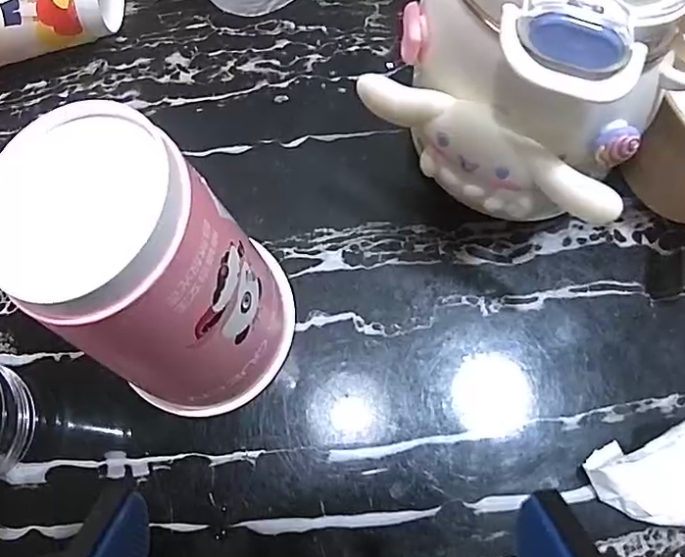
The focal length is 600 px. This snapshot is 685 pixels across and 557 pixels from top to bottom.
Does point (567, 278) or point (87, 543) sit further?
point (567, 278)

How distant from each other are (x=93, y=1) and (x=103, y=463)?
24.9cm

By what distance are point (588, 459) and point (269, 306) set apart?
0.159 m

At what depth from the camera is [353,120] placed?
311mm

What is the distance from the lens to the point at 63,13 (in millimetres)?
292

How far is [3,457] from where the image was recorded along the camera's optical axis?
0.798ft

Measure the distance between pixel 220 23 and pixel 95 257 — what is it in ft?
0.807

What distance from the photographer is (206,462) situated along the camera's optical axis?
0.261 metres

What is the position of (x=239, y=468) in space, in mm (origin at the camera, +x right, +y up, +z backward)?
(-47, -85, -259)

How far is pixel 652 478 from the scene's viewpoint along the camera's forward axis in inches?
8.74

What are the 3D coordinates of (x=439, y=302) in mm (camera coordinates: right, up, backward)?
(45, -11, -279)

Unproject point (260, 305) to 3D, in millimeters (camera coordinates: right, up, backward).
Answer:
(-31, -10, -229)

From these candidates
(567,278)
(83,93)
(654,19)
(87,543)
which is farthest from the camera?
(83,93)

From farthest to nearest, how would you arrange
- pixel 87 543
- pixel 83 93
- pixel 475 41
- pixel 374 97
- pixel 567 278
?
1. pixel 83 93
2. pixel 567 278
3. pixel 374 97
4. pixel 475 41
5. pixel 87 543

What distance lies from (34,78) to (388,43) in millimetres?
223

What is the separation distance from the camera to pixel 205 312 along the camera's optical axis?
18.5 cm

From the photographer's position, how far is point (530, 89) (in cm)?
18.0

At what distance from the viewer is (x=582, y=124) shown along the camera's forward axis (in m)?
0.185

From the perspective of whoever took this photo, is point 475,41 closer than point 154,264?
No

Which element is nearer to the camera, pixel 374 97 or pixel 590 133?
pixel 590 133

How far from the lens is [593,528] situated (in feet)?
0.795

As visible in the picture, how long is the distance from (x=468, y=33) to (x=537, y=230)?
129mm

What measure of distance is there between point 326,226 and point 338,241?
1.0cm
